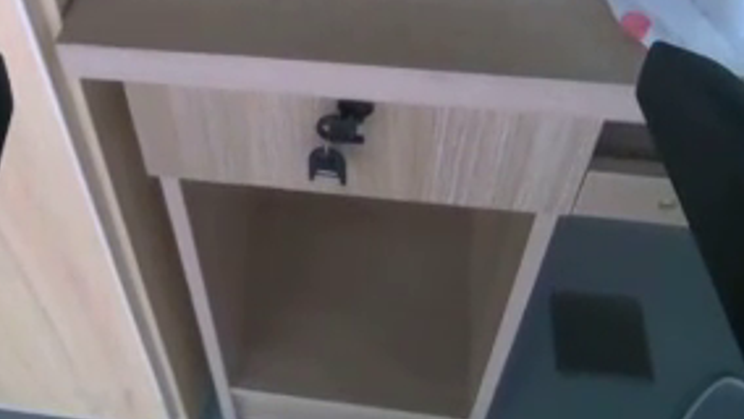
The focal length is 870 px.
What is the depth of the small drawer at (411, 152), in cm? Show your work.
Physical span ~ 25.7 cm
Opposite edges: (136, 130), (585, 167)
Span in pixels = sqrt((585 - 136)**2 + (167 - 130)**2) = 451 px
Depth = focal length * physical span / span in pixels = 870 * 25.7 / 451 = 49.6 cm
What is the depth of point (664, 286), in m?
0.984
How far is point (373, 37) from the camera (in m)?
0.448
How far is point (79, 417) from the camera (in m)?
0.889
